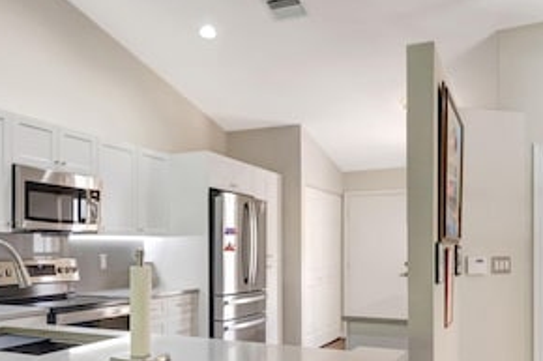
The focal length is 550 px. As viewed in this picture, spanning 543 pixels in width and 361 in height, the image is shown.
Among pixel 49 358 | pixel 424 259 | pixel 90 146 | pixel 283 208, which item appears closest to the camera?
pixel 49 358

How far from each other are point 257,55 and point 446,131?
7.65 ft

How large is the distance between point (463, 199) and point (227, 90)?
2619 mm

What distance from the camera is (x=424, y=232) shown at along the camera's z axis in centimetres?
272

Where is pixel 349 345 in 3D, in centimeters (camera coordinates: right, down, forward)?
(42, 91, 296)

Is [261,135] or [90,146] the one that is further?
[261,135]

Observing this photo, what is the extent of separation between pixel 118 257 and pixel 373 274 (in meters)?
3.91

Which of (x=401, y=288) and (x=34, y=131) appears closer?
(x=34, y=131)

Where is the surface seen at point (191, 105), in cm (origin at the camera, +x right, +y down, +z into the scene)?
(-86, -77, 600)

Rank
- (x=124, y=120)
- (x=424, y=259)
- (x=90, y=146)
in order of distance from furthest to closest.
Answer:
(x=124, y=120), (x=90, y=146), (x=424, y=259)

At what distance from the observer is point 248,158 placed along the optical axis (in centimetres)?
656

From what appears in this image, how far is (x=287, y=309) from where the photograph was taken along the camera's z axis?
6103 millimetres

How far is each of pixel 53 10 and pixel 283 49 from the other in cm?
183

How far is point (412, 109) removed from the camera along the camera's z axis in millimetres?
2826

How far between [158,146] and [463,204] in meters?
2.84

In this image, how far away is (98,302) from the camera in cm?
375

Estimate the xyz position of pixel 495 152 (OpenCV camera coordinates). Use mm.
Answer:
(1637, -183, 4208)

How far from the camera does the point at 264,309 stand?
220 inches

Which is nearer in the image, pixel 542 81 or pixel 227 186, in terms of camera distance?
pixel 542 81

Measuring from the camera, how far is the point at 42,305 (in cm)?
342

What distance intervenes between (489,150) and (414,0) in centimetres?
120

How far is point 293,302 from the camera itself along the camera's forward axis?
6091mm

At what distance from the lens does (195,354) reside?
5.66 feet
